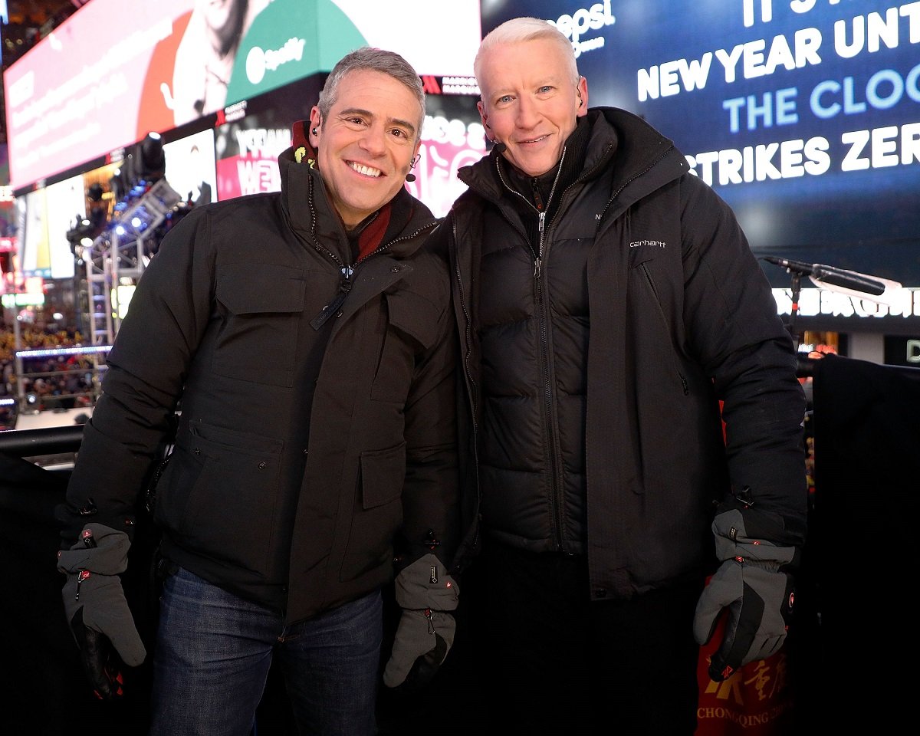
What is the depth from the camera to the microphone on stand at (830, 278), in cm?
222.3
